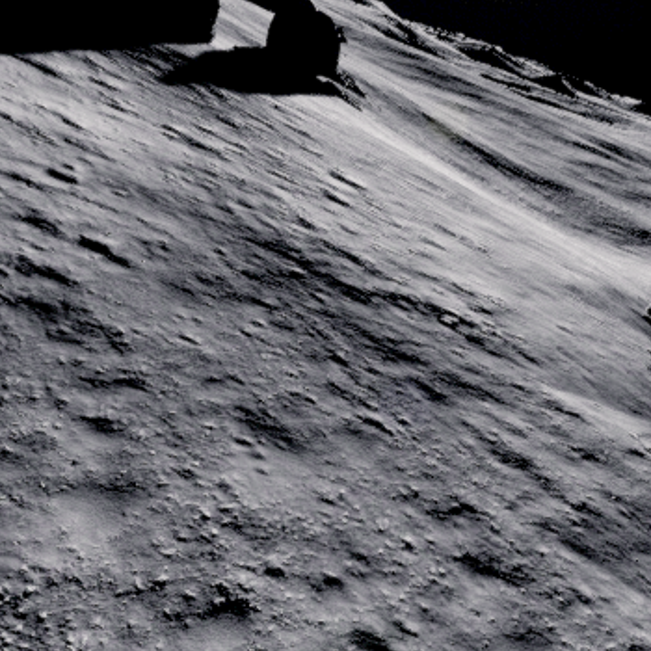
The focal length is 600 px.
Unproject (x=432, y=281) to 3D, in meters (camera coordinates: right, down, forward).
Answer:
(3.31, -1.36, 17.89)

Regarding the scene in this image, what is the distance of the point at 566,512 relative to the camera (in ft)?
35.7

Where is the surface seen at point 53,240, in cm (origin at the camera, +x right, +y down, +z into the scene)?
(-541, -183, 1316)

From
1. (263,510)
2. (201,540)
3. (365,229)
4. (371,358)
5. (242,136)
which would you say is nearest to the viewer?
(201,540)

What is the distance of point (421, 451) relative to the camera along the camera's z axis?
1120cm

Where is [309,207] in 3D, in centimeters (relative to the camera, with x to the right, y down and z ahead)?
(-44, -391, 1950)

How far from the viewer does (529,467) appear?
1168 centimetres

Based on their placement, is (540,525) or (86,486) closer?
(86,486)

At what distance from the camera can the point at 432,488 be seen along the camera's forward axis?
34.3 ft

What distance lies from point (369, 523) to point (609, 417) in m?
8.43

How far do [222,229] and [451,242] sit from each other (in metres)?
9.41

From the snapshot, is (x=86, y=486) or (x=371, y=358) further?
(x=371, y=358)

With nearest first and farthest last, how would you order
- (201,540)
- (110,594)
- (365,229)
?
(110,594) < (201,540) < (365,229)

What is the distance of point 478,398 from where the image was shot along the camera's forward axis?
13.3m

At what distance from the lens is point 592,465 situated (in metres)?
12.3

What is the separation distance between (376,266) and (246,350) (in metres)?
6.44

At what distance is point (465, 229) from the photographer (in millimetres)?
24630

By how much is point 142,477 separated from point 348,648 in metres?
3.54

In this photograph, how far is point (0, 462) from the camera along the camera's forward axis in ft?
28.4

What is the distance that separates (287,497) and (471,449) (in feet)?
13.2

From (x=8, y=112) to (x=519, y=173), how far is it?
66990mm

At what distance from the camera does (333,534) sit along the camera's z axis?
9.12 m

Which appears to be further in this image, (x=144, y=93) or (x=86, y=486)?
(x=144, y=93)
